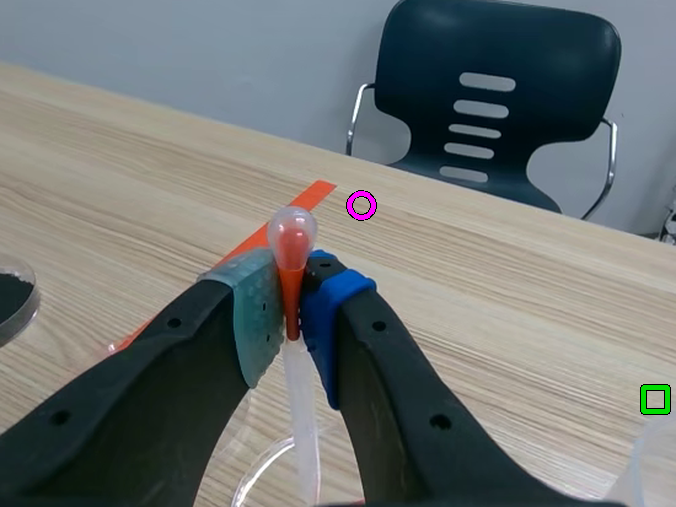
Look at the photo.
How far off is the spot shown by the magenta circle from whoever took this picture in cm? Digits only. 40.3
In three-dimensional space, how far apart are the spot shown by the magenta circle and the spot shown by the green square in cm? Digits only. 24.2
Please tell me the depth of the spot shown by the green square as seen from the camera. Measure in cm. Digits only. 25.9
